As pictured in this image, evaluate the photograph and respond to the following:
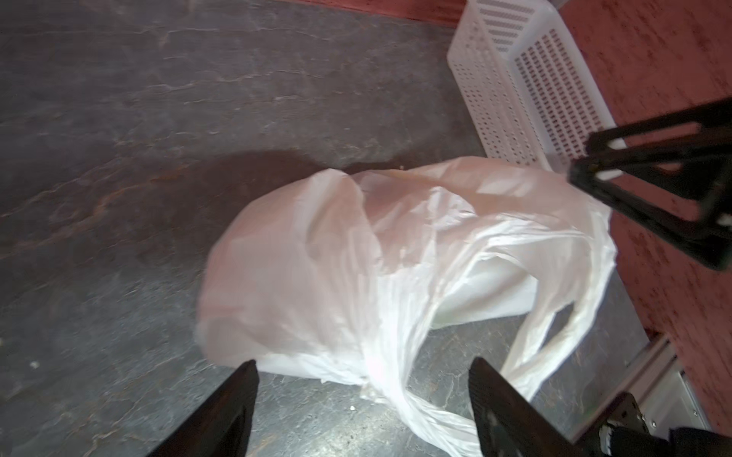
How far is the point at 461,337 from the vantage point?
0.356 meters

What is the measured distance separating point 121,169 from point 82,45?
0.141 metres

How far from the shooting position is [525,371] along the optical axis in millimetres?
198

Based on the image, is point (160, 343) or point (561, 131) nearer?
point (160, 343)

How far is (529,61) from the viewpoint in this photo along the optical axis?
0.557 meters

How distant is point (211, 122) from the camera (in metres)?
0.305

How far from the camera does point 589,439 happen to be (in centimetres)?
38.0

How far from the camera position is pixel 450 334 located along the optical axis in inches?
13.80

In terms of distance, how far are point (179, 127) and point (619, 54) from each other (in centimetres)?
80.7

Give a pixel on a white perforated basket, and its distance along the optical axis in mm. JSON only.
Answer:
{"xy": [535, 78], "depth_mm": 552}

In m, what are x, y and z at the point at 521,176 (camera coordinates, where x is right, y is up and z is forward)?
(0.161, 0.048, 0.262)

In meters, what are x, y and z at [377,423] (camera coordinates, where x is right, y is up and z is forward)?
(0.015, -0.204, 0.285)

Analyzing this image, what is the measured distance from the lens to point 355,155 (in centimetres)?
36.9

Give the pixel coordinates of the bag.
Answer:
[357, 268]

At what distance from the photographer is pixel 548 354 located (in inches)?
7.89

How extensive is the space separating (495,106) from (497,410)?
45.2cm

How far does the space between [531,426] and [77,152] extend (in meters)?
0.384

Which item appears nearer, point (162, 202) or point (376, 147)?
point (162, 202)

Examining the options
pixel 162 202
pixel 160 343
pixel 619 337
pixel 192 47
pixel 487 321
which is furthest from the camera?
pixel 619 337
